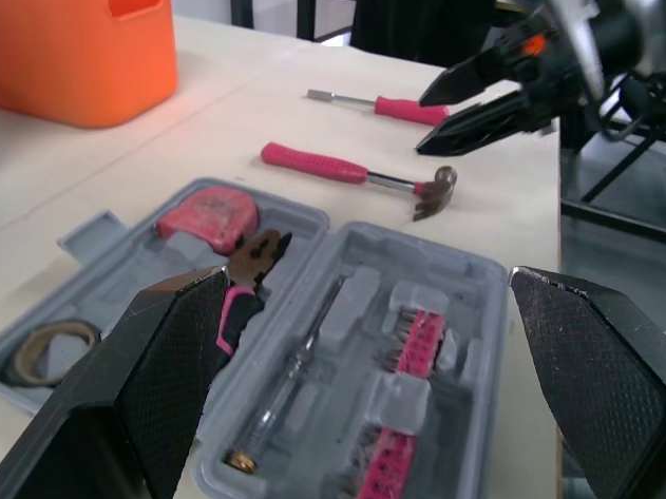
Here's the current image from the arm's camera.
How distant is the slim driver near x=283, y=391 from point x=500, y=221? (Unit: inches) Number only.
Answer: 9.7
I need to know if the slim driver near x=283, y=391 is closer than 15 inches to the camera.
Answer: yes
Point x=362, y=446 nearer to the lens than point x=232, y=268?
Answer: yes
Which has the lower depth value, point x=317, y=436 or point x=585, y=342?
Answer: point x=585, y=342
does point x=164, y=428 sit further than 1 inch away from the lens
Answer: yes
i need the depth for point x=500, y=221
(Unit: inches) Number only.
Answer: 14.1
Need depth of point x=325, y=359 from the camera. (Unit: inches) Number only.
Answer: 9.1
